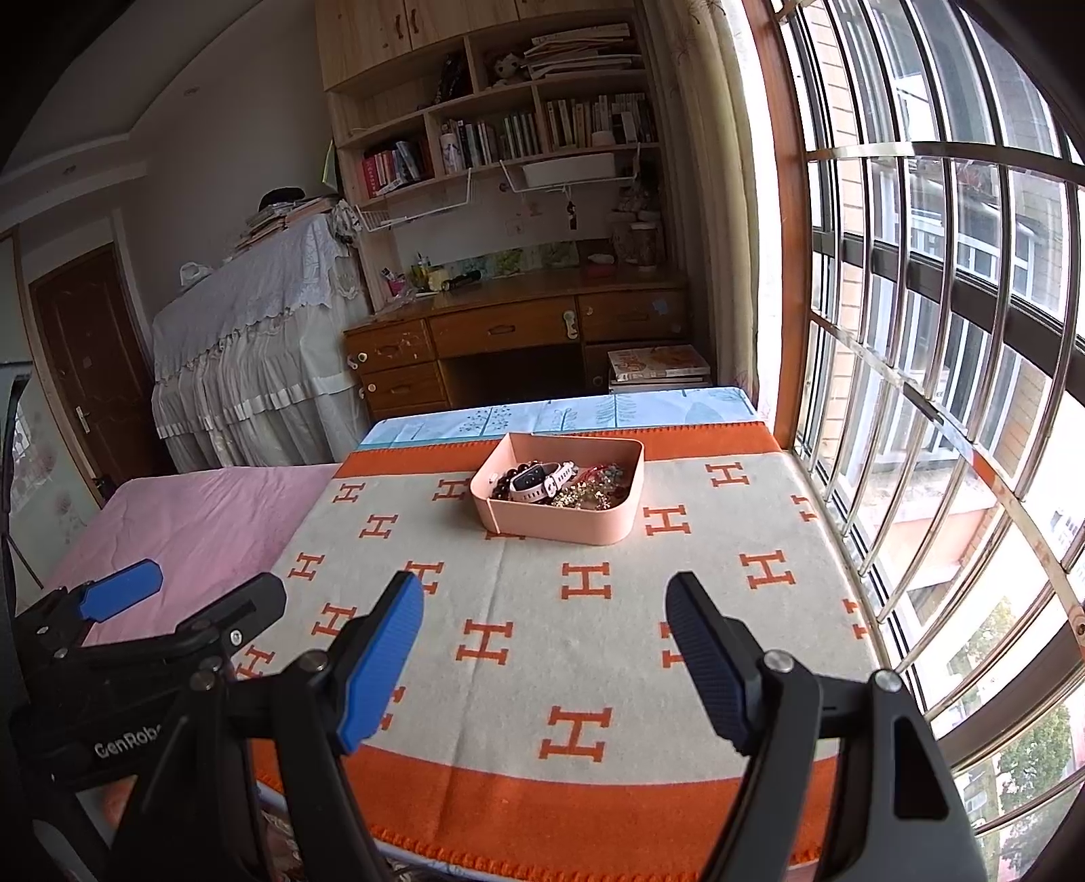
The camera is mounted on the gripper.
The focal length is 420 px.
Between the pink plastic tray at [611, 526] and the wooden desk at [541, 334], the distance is 967mm.
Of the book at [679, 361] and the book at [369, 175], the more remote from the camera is the book at [369, 175].
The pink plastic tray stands 35mm high.
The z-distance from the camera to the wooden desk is 1236mm.
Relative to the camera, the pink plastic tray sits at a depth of 392mm.
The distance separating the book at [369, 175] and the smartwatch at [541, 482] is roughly 1629mm.
